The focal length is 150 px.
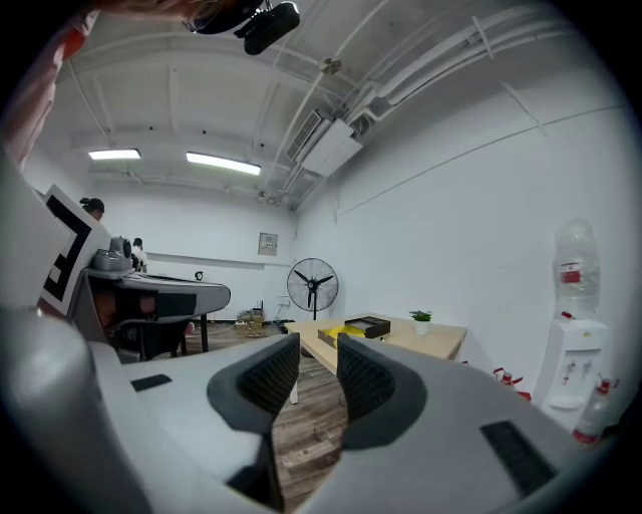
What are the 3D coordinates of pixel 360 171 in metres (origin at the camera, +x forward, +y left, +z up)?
(1.934, -0.567, 1.250)

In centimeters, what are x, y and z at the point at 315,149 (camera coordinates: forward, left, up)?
(173.8, 6.8, 145.3)

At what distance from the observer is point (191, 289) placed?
106mm

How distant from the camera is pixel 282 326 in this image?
9.886 feet

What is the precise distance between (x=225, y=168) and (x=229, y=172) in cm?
12.2

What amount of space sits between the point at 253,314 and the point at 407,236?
3082 mm

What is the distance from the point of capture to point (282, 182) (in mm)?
2990

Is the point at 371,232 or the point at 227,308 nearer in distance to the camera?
the point at 371,232

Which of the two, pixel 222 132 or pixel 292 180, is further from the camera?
pixel 292 180

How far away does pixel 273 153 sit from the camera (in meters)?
2.309

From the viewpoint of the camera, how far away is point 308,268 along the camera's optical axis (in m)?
2.141

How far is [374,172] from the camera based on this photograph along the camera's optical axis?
170.1 centimetres

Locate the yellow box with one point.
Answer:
(341, 333)

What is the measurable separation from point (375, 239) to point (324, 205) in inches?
54.80

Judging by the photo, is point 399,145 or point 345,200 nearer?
point 399,145

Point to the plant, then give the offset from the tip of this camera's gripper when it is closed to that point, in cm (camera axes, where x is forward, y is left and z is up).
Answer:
[422,317], offset (70.3, -64.7, -31.3)

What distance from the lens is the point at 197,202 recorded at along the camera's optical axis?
2.659m

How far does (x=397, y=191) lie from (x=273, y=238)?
9.346 feet

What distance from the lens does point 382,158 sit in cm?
158.9
